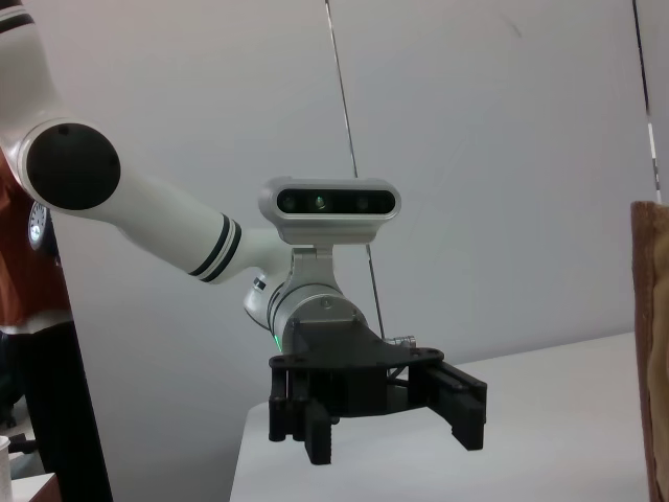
Q: Along the viewing direction, how far away is the surface at (396,301)? Round it.
A: Seen from the camera, the surface at (396,301) lies at a depth of 86cm.
Q: Find the depth of the surface at (608,301). Round it.
A: The distance from the camera to the surface at (608,301) comes out to 89cm.
Q: I want to know how far the surface at (507,231) is from the camera. Round it.
A: Along the camera's viewing axis, the surface at (507,231) is 87cm out.
Q: In this picture, how far from the camera is the surface at (416,83)? Round it.
A: From the viewpoint of this photo, the surface at (416,83) is 84cm away.
Q: Measure the straight-line distance from the surface at (535,172) to the surface at (416,83). Round it.
A: The surface at (535,172) and the surface at (416,83) are 20cm apart.
